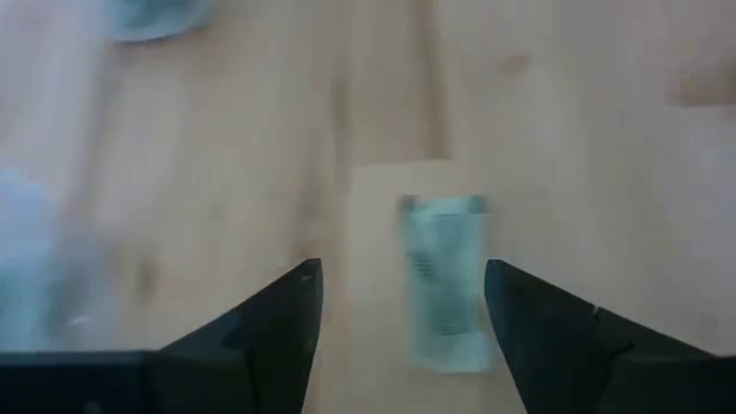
Where do I need to move, side to side and up and down, to be pointing at the green packet at pixel (443, 222) (millimeters)? Count left and down as positive. -17, -3
Along the approach direction, how far is the green packet at pixel (443, 222) past the fingertips (millimeters)? 34
